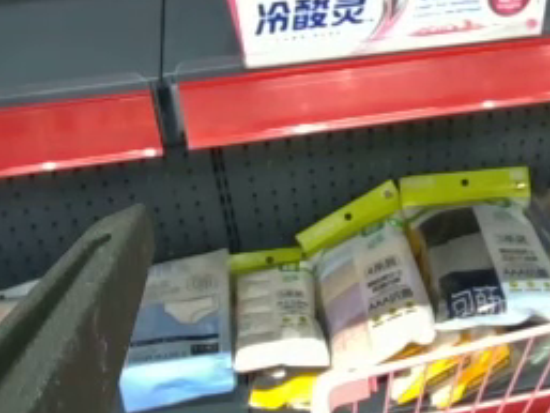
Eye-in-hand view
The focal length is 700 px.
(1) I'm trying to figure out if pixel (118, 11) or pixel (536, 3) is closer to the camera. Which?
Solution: Pixel (536, 3)
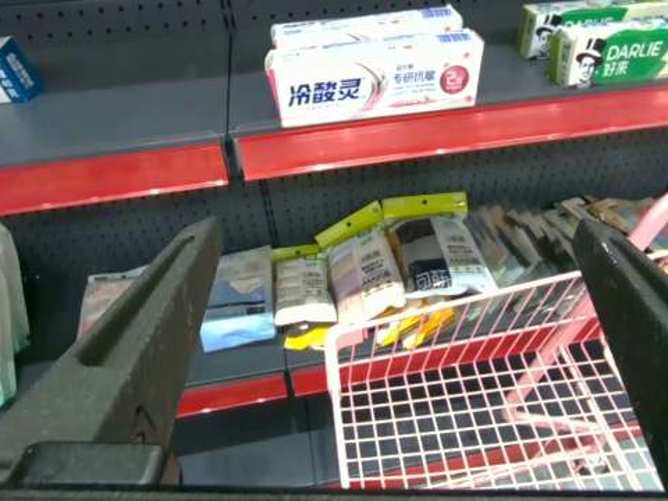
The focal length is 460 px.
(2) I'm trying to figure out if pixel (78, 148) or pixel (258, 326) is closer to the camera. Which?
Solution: Pixel (78, 148)
